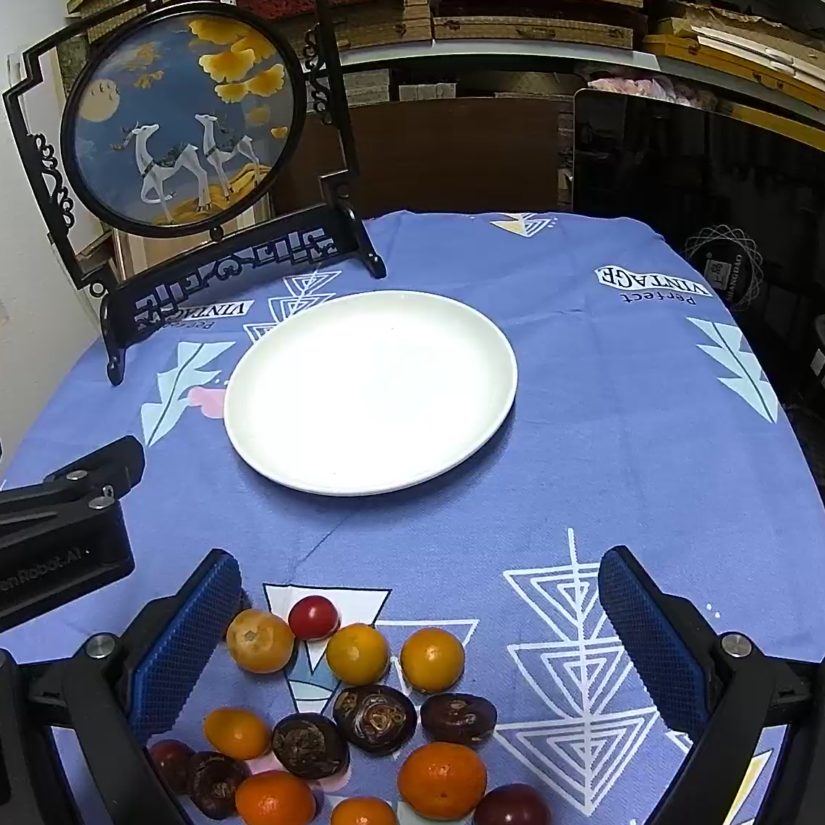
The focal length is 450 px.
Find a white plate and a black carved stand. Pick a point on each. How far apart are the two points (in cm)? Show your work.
White plate: pixel (367, 392), depth ≈ 39.9 cm
Black carved stand: pixel (323, 232), depth ≈ 56.1 cm
Offset across the image ≈ 25.0 cm
Depth offset = 56.1 - 39.9 = 16.2 cm
Distance = √(offset across the image² + depth offset²) = √(25.0² + 16.2²) = 29.8 cm
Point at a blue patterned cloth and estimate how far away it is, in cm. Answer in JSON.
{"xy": [645, 434], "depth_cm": 34.0}
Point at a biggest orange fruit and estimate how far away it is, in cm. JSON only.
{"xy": [440, 777], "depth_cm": 16.8}
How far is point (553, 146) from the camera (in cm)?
99.0
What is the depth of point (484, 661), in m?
0.24
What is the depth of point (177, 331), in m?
0.52
